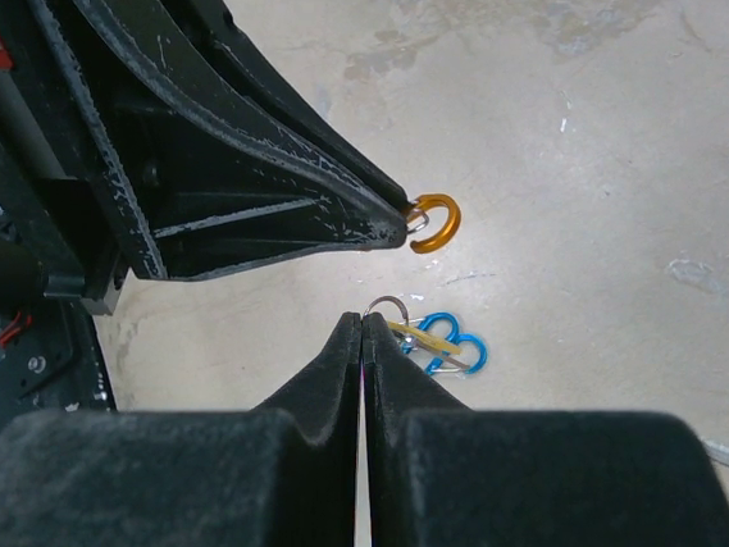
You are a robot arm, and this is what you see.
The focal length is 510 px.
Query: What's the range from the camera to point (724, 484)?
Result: around 233 mm
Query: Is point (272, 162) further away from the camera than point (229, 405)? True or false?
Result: false
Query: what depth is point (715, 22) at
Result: around 292 mm
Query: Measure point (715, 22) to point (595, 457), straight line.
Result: around 362 mm
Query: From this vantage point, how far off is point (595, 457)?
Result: around 32 mm
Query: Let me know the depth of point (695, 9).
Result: around 299 mm
